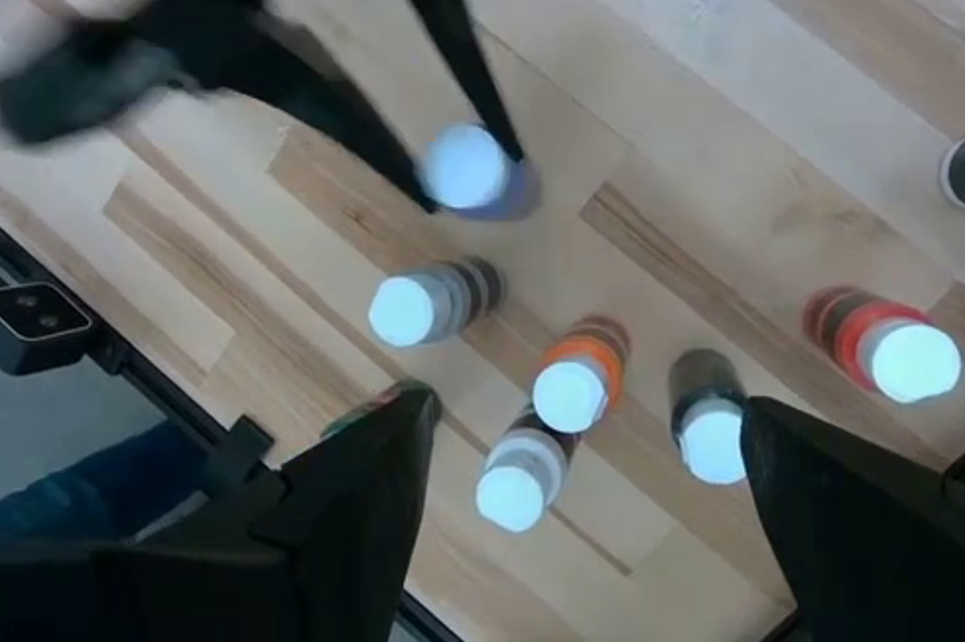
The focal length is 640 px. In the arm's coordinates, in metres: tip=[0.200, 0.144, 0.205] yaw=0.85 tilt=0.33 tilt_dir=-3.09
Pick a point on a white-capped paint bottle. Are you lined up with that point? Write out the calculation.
White-capped paint bottle: pixel (432, 300)
Where the gripper would land: (653, 293)
Gap right in the picture: about -0.077 m
Gap up in the picture: about 0.006 m
Picture right, in the arm's axes = (cos(yaw), sin(yaw)) = (cos(0.85), sin(0.85)) = (0.660, 0.751)
Picture up, in the arm's axes = (-sin(yaw), cos(yaw)) = (-0.751, 0.660)
Move = gap right * picture right + gap up * picture up = -0.077 * (0.660, 0.751) + 0.006 * (-0.751, 0.660) = (-0.055, -0.054) m
New position = tip + move = (0.200, 0.144) + (-0.055, -0.054) = (0.145, 0.090) m
Length of the move = sqrt((-0.055)^2 + (-0.054)^2) = 0.077 m
Lined up (within 0.02 m)? 0.077 >= 0.02, so no
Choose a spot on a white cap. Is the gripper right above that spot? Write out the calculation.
White cap: pixel (465, 160)
Where the gripper would land: (653, 293)
Gap right in the picture: about -0.053 m
Gap up in the picture: about 0.054 m
Picture right, in the arm's axes = (cos(yaw), sin(yaw)) = (cos(0.85), sin(0.85)) = (0.660, 0.751)
Picture up, in the arm's axes = (-sin(yaw), cos(yaw)) = (-0.751, 0.660)
Move = gap right * picture right + gap up * picture up = -0.053 * (0.660, 0.751) + 0.054 * (-0.751, 0.660) = (-0.076, -0.004) m
New position = tip + move = (0.200, 0.144) + (-0.076, -0.004) = (0.124, 0.140) m
Length of the move = sqrt((-0.076)^2 + (-0.004)^2) = 0.076 m
Lined up (within 0.02 m)? 0.076 >= 0.02, so no
